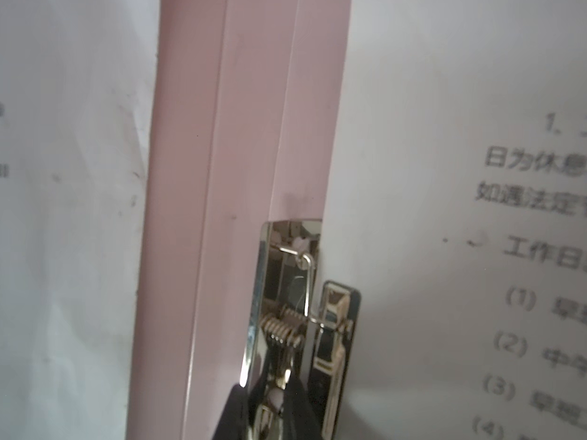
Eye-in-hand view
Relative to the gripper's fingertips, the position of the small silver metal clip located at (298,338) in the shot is higher.
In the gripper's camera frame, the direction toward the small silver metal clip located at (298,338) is up.
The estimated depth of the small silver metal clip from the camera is 0.09 m.
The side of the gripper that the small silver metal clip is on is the right.
